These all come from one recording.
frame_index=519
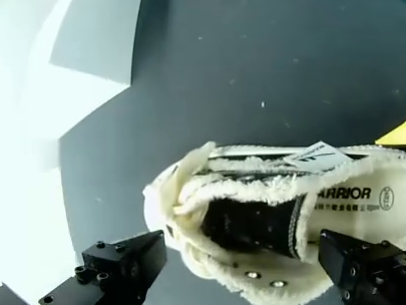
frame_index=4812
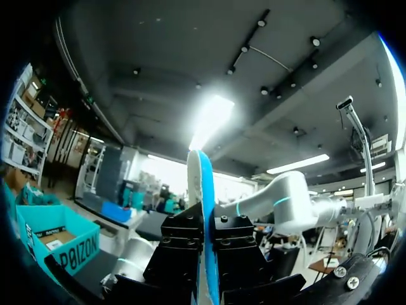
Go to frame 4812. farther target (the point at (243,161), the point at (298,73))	point at (243,161)
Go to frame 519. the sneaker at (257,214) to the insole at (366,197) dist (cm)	8.3
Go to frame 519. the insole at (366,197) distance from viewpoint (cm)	11.7
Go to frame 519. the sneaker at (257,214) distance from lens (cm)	13.2
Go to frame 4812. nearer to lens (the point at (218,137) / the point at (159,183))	point at (218,137)
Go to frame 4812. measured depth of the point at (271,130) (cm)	246.9
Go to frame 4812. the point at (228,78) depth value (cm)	166.6
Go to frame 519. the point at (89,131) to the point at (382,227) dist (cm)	46.3
